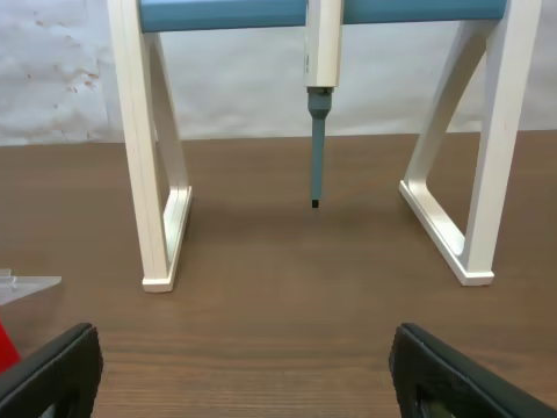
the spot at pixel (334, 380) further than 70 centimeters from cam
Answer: no
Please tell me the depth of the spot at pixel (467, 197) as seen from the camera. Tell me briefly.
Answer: Depth: 48.1 centimeters.
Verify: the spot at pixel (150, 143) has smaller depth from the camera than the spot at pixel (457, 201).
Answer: yes
